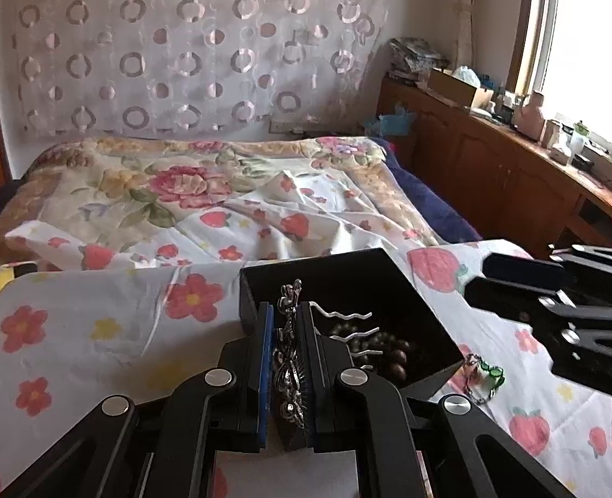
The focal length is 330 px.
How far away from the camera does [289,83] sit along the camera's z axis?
1.86 meters

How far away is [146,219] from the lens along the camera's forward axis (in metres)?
0.80

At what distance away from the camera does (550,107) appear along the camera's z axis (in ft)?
4.57

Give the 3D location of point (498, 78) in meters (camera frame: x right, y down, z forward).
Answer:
(1.198, -1.010, 1.595)

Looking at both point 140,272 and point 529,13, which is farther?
point 529,13

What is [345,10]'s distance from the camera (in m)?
1.64

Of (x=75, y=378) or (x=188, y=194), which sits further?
(x=188, y=194)

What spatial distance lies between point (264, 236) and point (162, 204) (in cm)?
31.3

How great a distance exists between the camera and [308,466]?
0.19 meters

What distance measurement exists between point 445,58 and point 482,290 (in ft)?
7.37

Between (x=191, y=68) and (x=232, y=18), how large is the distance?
375 millimetres

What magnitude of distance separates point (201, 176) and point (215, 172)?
5.1 cm

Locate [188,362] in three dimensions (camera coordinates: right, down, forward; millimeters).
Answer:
(-89, 89, 236)

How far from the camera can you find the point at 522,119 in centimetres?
135.9

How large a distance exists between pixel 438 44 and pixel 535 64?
721mm

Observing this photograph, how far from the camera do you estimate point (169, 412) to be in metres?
0.06

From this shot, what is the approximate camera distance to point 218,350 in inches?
9.89

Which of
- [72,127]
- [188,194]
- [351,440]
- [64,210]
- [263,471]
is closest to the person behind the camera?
[351,440]

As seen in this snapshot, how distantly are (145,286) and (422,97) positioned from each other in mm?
1912

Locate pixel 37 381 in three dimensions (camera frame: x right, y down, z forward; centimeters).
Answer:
(-20.8, 10.9, 18.3)

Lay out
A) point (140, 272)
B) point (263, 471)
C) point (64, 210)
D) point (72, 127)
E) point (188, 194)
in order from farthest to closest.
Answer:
point (72, 127)
point (188, 194)
point (64, 210)
point (140, 272)
point (263, 471)

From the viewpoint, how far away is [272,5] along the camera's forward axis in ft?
4.96

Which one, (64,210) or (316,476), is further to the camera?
(64,210)
